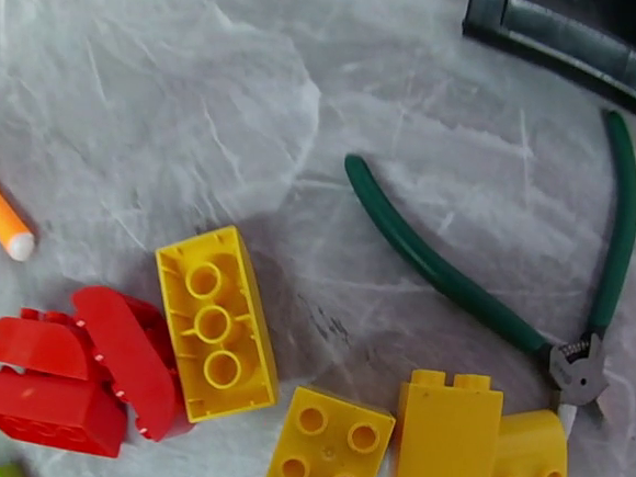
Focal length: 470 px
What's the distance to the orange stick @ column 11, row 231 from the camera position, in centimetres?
19.0cm from the camera.

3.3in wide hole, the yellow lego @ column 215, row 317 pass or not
yes

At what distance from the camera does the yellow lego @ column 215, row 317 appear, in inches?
6.5in, roughly.

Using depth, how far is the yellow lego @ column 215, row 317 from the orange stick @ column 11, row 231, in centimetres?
They're about 11.8cm apart.

